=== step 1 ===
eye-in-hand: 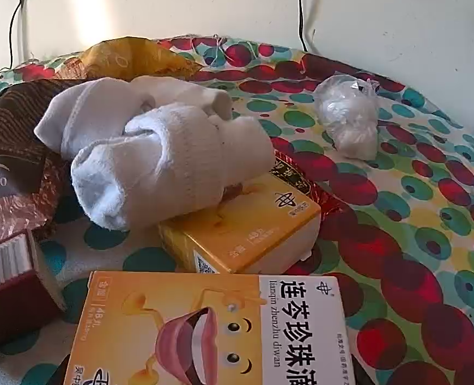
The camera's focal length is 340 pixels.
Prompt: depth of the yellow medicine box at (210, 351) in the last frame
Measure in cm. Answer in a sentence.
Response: The yellow medicine box at (210, 351) in the last frame sits 8.6 centimeters from the camera.

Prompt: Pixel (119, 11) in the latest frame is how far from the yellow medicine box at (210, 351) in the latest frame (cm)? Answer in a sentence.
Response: Taking depth into account, the yellow medicine box at (210, 351) in the latest frame and pixel (119, 11) in the latest frame are 38.6 centimeters apart.

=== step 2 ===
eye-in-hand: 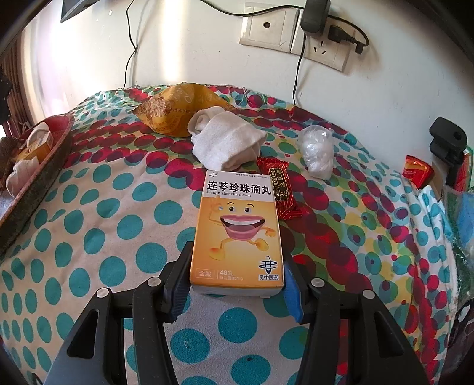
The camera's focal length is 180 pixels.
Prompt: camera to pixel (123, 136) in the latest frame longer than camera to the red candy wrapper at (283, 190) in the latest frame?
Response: yes

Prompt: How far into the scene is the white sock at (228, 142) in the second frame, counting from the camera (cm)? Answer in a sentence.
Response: The range from the camera to the white sock at (228, 142) in the second frame is 18.1 centimeters.

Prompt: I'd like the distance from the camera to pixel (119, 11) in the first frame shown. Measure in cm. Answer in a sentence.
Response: Along the camera's viewing axis, pixel (119, 11) in the first frame shown is 33.8 centimeters out.

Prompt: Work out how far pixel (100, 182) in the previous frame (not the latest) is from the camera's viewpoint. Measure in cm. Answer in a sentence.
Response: The scene depth at pixel (100, 182) in the previous frame (not the latest) is 10.6 centimeters.

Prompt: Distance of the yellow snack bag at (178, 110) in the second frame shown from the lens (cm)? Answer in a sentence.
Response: The yellow snack bag at (178, 110) in the second frame shown lies at roughly 21.3 centimeters from the camera.

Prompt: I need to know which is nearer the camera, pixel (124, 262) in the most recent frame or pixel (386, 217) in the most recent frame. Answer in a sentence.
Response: Out of pixel (124, 262) in the most recent frame and pixel (386, 217) in the most recent frame, closest to the camera is pixel (124, 262) in the most recent frame.

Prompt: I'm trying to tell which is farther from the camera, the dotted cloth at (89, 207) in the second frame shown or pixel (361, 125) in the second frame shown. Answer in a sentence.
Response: Out of the dotted cloth at (89, 207) in the second frame shown and pixel (361, 125) in the second frame shown, the one further from the camera is pixel (361, 125) in the second frame shown.

